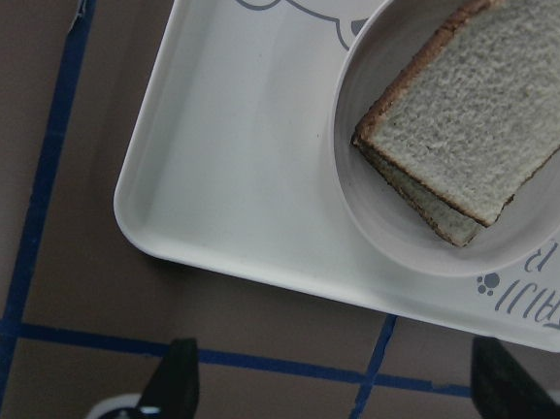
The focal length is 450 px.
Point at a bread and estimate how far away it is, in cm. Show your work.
Pixel: (497, 89)
Opposite edges: (431, 37), (555, 150)
Size in the image = sqrt((555 - 431)^2 + (150 - 37)^2) = 168 px
True size: about 10.3 cm
Distance from the camera = focal length * true size / size in the image = 450 * 10.3 / 168 = 27.6 cm
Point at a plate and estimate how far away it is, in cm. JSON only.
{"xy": [416, 9], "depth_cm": 26.9}
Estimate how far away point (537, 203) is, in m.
0.336
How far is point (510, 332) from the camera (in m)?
0.355
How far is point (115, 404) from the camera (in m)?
0.289
